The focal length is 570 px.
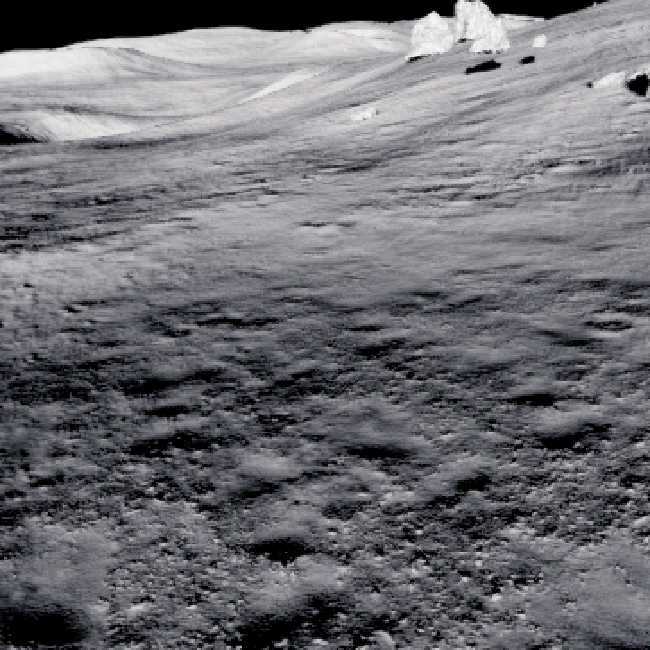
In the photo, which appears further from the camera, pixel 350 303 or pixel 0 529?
pixel 350 303

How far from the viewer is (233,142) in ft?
159

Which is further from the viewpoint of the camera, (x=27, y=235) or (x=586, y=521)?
(x=27, y=235)

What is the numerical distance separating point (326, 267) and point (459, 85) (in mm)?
34248

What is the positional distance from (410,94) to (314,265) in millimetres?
35512

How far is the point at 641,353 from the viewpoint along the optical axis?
855 cm

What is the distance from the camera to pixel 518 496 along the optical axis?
628cm

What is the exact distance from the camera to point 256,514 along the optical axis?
685 cm

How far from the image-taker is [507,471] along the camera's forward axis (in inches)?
264

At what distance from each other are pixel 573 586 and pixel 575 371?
4.05 m

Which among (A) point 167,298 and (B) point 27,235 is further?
(B) point 27,235

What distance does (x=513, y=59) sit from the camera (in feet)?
156

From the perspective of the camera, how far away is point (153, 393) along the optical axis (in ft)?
34.1

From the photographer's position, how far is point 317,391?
9423 mm

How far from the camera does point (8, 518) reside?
7.63 metres

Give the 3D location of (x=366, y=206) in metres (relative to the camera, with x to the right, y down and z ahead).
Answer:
(1.63, -4.51, 21.68)

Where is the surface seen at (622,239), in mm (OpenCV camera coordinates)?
(7107, -2057, 13178)

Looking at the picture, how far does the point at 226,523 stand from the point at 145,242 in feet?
57.0

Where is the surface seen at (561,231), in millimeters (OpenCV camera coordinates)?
(6227, -2451, 14603)

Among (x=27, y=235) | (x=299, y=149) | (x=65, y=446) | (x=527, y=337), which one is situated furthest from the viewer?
(x=299, y=149)

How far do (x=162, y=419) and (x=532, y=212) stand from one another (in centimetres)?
1248

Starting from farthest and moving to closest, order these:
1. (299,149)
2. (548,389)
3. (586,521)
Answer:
(299,149) → (548,389) → (586,521)

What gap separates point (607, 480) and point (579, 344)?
344 centimetres
